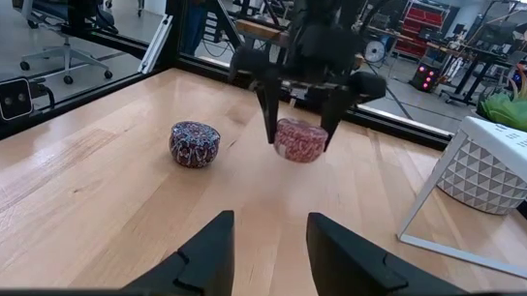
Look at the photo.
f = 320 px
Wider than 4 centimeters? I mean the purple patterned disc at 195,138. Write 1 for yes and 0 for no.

1

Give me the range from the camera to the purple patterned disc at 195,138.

37 centimeters

